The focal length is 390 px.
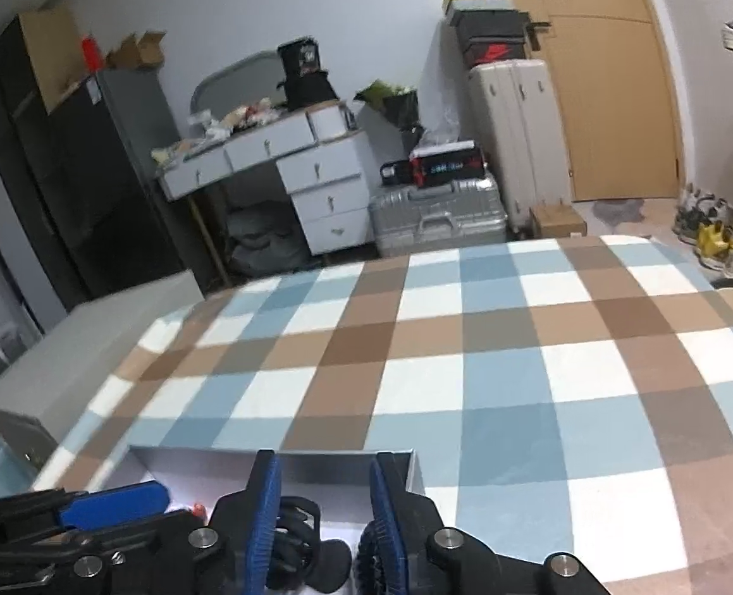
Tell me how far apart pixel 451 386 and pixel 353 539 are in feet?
0.439

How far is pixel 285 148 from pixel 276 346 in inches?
52.30

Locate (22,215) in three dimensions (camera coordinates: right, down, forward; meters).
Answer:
(-2.350, -0.718, 1.906)

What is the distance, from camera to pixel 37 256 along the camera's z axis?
2061 mm

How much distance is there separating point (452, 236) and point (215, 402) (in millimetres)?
1137

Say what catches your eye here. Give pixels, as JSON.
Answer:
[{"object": "hair tie", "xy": [370, 563]}]

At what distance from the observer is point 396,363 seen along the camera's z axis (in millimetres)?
316

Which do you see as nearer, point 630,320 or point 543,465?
point 543,465

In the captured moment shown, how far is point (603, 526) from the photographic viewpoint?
146 mm

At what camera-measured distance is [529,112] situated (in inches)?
49.54

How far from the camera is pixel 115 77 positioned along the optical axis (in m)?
1.474

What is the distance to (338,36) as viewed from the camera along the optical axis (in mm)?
1649

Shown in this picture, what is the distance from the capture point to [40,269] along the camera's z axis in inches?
82.88

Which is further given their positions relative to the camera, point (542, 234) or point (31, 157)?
point (31, 157)

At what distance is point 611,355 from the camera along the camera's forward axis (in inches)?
9.99

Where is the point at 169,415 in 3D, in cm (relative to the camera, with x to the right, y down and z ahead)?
(-19.1, 11.0, 33.1)

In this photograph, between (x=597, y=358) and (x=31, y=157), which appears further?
(x=31, y=157)

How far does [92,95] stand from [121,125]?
10.31 inches
